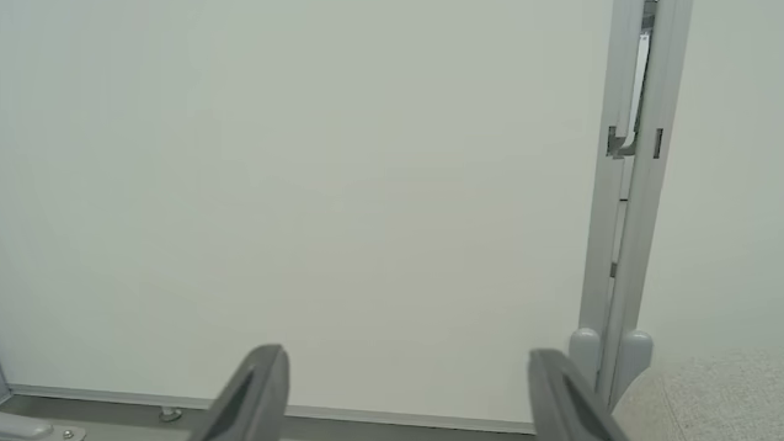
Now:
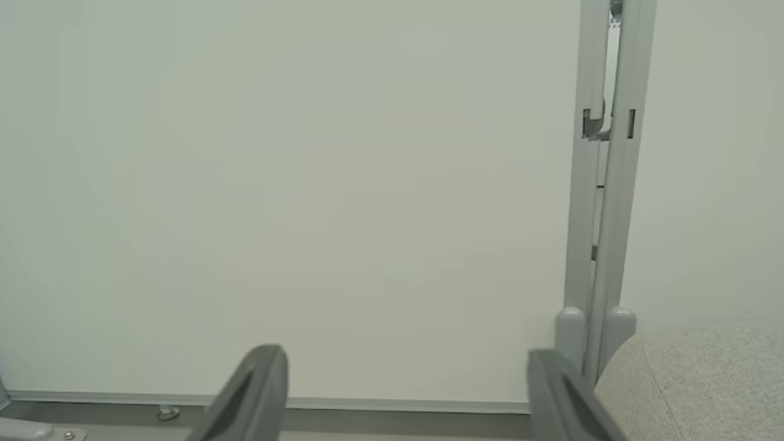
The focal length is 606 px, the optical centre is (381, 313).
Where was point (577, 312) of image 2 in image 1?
[593, 333]
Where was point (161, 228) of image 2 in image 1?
[171, 228]
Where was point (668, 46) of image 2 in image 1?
[701, 64]
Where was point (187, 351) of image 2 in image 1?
[191, 354]
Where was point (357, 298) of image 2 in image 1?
[366, 309]
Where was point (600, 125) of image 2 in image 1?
[624, 141]
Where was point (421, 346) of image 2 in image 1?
[430, 360]
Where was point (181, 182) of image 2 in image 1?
[193, 183]
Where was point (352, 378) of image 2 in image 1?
[358, 389]
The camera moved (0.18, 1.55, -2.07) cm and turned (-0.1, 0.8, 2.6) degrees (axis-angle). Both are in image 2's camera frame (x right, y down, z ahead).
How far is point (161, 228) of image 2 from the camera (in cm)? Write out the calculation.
Same point in image 1: (171, 228)
Lens distortion: small
Without the rotation = (171, 228) rotated by (0.1, -0.8, -2.6) degrees = (158, 236)
Disparity in y = 236 - 228 = 8 px, too small to triangulate
Depth ≈ 88.6 cm
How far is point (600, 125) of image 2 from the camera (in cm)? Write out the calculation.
Same point in image 1: (624, 141)
Lens distortion: small
Without the rotation = (624, 141) rotated by (0.1, -0.8, -2.6) degrees = (606, 130)
Disparity in x = 606 - 600 = 6 px, too small to triangulate
Depth ≈ 74.7 cm
